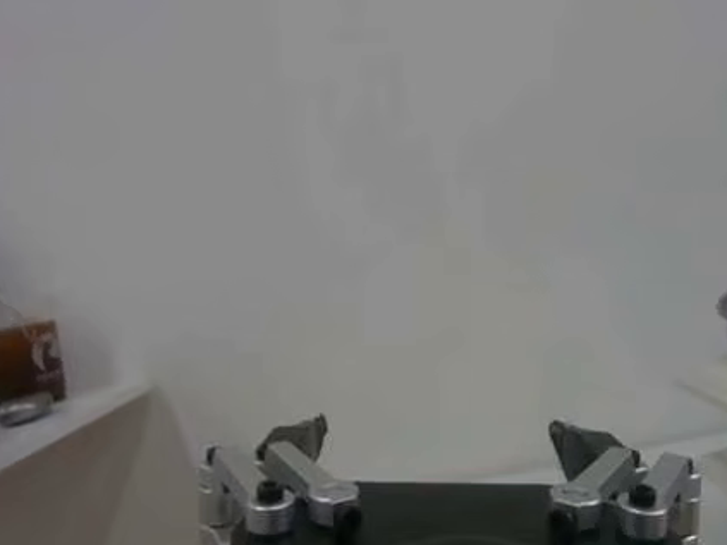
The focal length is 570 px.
Please report the distance between the lens and the spot at pixel 712,9. Roughly is fine.
0.62 m.
Depth reading at the spot at pixel 598,117? Roughly is fine.
0.65 m.
Give the depth of the spot at pixel 112,399 relative to the camera. Roughly is fine.
0.68 m.
For the log: distance between the spot at pixel 665,425 and the spot at pixel 475,215? Roughly is fine.
0.35 m.
I'm checking: the spot at pixel 105,236 further than 2 m from the camera? Reply YES or NO.
NO.
